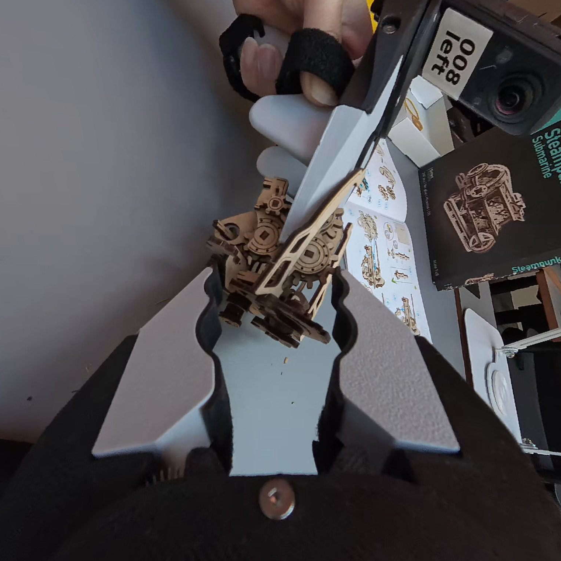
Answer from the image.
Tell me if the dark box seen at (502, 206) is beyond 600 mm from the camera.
No

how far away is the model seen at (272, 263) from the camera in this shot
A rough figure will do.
That's 124 mm.

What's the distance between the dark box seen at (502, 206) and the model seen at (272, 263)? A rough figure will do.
I get 355 mm.

